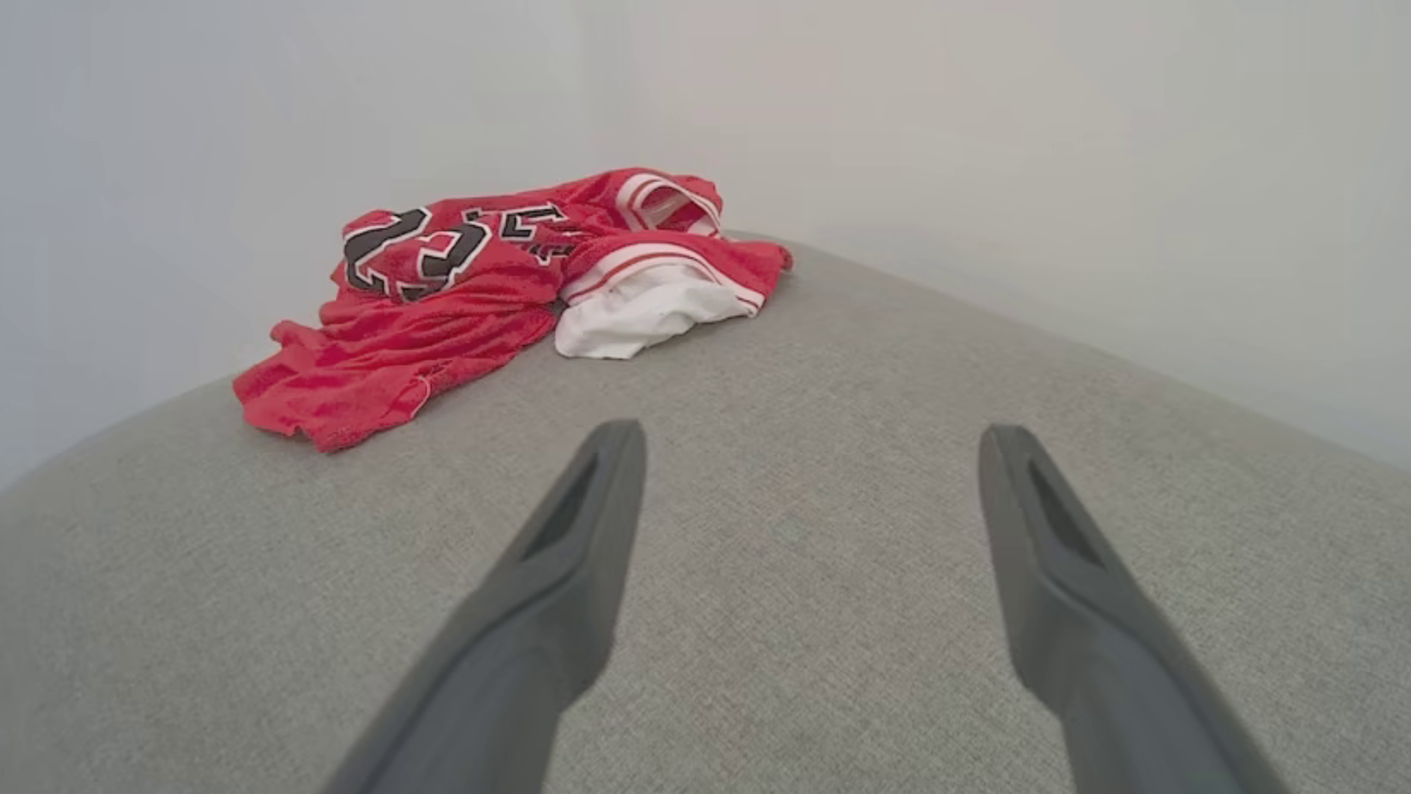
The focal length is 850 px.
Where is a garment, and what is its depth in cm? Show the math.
Location: (607, 244)
Edges: (266, 359), (720, 213)
Span in the image = sqrt((720 - 266)**2 + (359 - 213)**2) = 477 px
Real span ~ 27.2 cm
Depth = focal length * real span / span in the image = 850 * 27.2 / 477 = 48.5 cm
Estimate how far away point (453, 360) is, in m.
0.440
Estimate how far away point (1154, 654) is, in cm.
7.3
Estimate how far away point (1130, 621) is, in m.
0.077
